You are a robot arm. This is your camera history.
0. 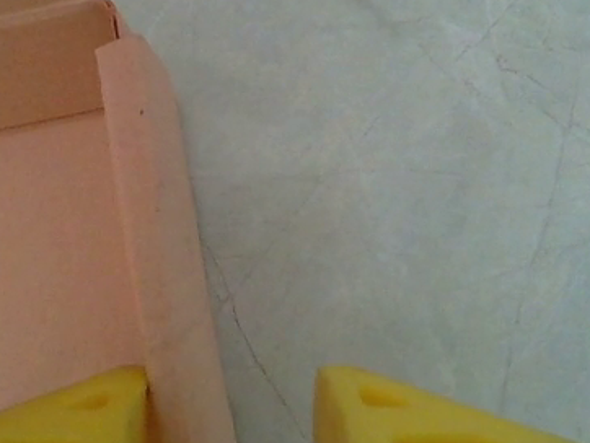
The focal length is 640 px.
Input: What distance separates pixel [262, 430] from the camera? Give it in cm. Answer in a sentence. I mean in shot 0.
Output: Along the camera's viewing axis, pixel [262, 430] is 12.9 cm out.
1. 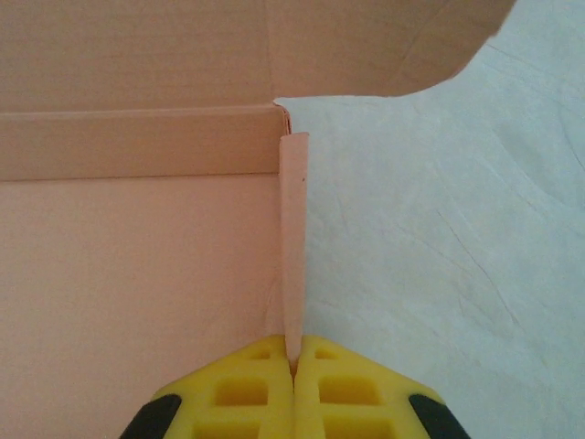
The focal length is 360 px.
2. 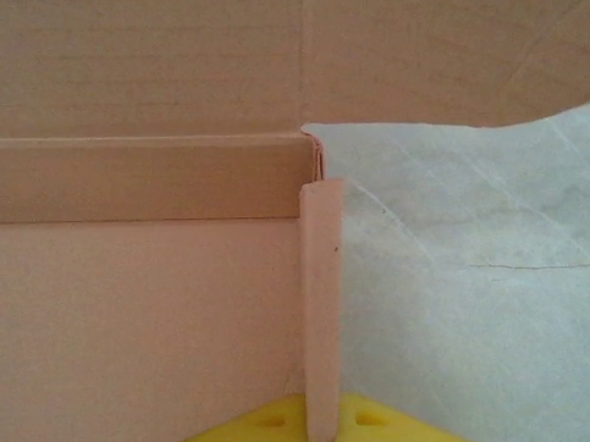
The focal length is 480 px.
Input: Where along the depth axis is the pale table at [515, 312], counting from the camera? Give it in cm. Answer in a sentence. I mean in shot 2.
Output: Seen from the camera, the pale table at [515, 312] lies at a depth of 10.9 cm.
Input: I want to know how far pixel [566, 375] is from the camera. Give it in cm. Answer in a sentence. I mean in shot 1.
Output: Pixel [566, 375] appears at a camera distance of 14.4 cm.
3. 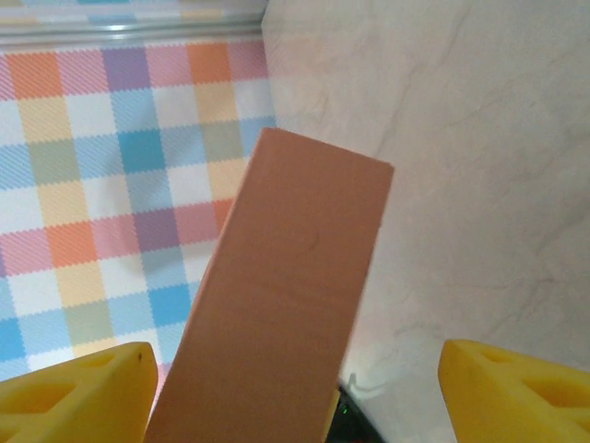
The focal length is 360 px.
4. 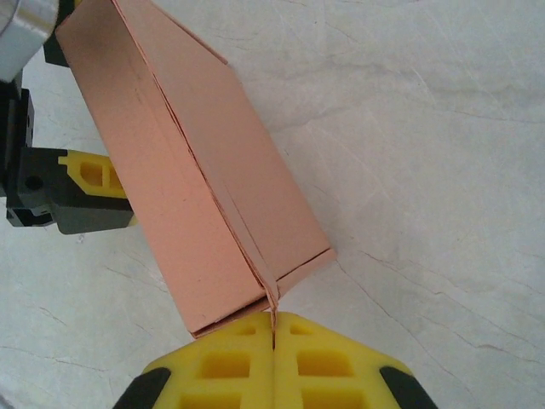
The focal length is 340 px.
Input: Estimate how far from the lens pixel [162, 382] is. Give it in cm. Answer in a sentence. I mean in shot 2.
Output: Pixel [162, 382] sits 11.0 cm from the camera.
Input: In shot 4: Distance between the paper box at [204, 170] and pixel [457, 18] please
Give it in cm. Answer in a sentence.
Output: A string stretched from the paper box at [204, 170] to pixel [457, 18] would measure 18.3 cm.
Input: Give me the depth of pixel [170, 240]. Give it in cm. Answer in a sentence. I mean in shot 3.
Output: Pixel [170, 240] lies at roughly 81.0 cm from the camera.
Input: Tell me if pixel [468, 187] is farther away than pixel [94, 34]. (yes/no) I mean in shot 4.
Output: Yes.
